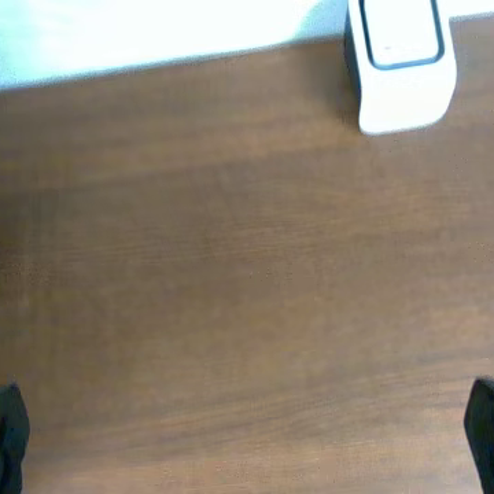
The off-center distance of the white barcode scanner at (400, 39) from the gripper centerline is 14.3 centimetres to the right.
Ignoring sideways offset, the white barcode scanner at (400, 39) is ahead of the fingertips along the gripper's axis by 40.0 centimetres.
